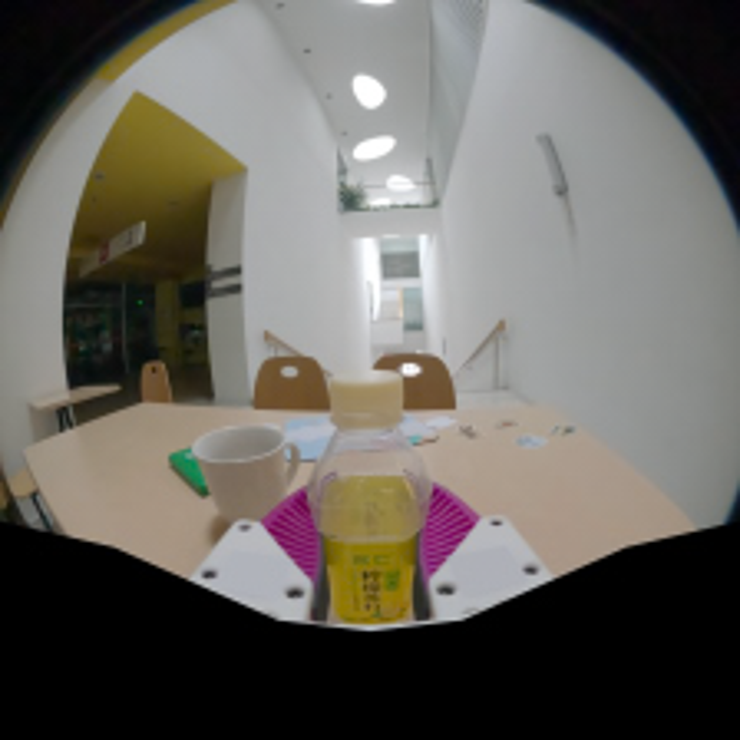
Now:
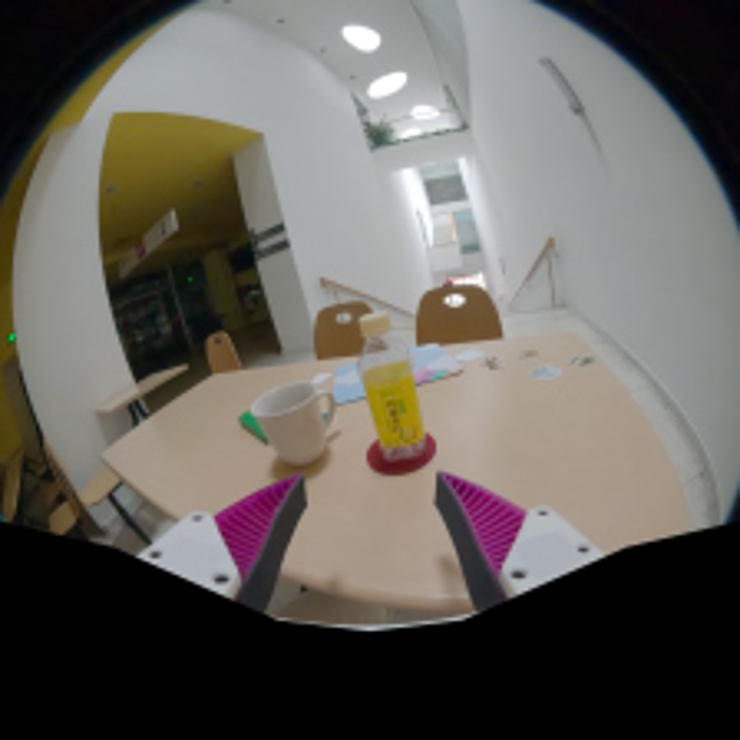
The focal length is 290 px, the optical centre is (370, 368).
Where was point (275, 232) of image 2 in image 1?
[231, 274]
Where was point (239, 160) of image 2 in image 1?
[217, 190]
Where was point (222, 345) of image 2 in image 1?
[158, 375]
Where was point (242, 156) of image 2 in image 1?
[221, 187]
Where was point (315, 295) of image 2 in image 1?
[257, 347]
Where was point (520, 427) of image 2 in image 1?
[591, 486]
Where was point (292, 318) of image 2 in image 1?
[228, 367]
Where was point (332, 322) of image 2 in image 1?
[276, 373]
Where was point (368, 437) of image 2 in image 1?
hidden
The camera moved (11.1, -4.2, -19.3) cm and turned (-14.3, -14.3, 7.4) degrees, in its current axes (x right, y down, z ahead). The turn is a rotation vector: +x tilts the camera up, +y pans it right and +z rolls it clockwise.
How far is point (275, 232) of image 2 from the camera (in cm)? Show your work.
In image 1: (231, 274)
Lens distortion: too large to triangulate
Estimated depth ≈ 368.3 cm
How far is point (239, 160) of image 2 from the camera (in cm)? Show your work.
In image 1: (217, 190)
Lens distortion: too large to triangulate
Estimated depth ≈ 323.4 cm
